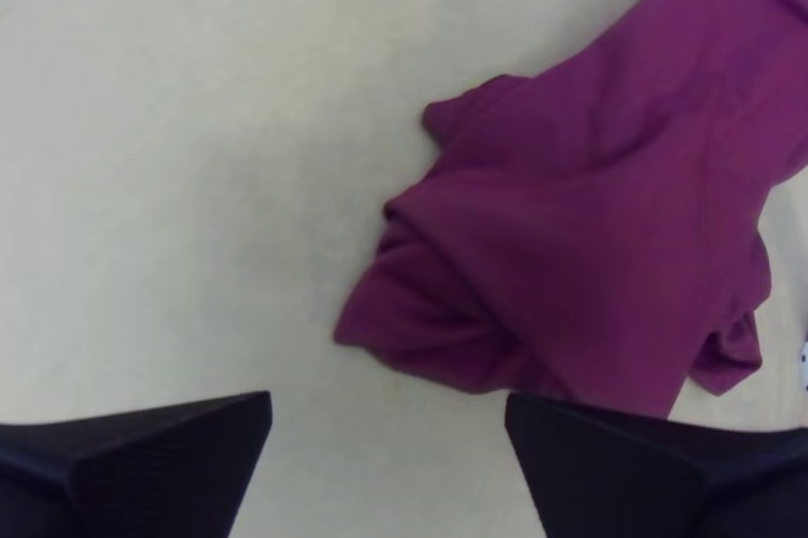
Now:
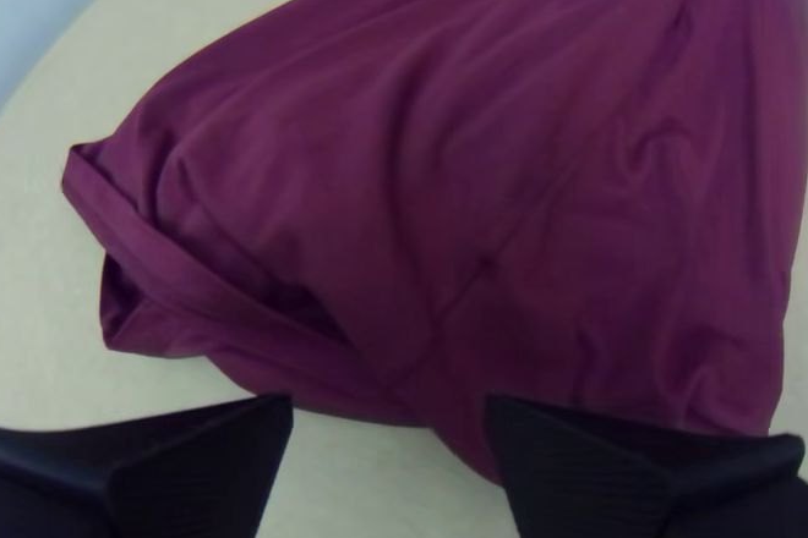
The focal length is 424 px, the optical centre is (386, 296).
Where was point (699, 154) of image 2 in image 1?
hidden
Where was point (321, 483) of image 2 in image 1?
out of view
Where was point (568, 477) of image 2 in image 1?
on the gripper
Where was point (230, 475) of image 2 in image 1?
on the gripper
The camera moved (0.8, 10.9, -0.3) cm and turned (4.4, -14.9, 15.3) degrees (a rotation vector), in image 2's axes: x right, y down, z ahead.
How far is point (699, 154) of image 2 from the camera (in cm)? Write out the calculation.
Same point in image 1: hidden, so can't triangulate
Depth ≈ 15.4 cm
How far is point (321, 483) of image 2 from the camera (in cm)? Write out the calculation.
Same point in image 1: out of view, so can't triangulate
Depth ≈ 17.0 cm
